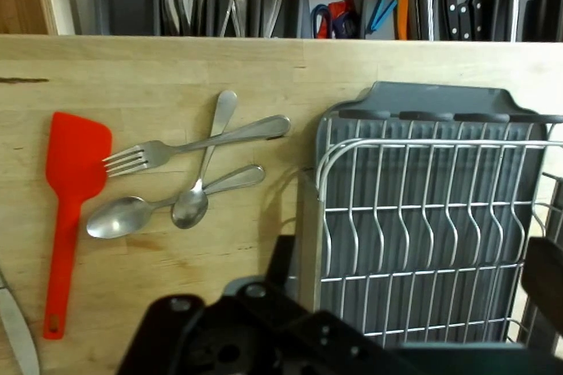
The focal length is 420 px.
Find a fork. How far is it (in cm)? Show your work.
Location: (150, 154)
Edges: (105, 165), (289, 121)
Apparent size = √((289 − 105)² + (165 − 121)²) = 189 px
Actual size ≈ 20.0 cm
Distance = focal length × actual size ÷ apparent size = 420 × 20.0 ÷ 189 = 44.4 cm
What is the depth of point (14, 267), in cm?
45.6
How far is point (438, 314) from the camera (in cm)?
56.8
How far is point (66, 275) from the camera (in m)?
0.47
